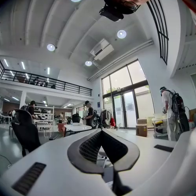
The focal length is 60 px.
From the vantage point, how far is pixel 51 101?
498.6 centimetres

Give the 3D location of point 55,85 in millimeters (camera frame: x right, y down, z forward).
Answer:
(-3561, -1031, 4318)

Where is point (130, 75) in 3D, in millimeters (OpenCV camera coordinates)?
(2256, -1563, 3617)

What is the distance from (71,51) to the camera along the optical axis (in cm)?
416.2

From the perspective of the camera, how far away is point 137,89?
325.1cm

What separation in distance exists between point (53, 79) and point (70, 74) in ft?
5.551

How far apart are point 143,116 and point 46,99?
756.6 centimetres

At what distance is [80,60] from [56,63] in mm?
2231

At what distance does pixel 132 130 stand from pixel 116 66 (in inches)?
182.69

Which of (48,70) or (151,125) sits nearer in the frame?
(151,125)

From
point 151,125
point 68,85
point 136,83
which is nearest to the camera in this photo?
point 151,125

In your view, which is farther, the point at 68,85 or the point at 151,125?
the point at 68,85

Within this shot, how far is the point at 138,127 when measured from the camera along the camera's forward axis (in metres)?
2.189

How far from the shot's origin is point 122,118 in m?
3.754

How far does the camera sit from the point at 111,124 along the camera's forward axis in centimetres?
379.8

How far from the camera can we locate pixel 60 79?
4523 mm

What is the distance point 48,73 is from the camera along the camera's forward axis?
205.24 inches
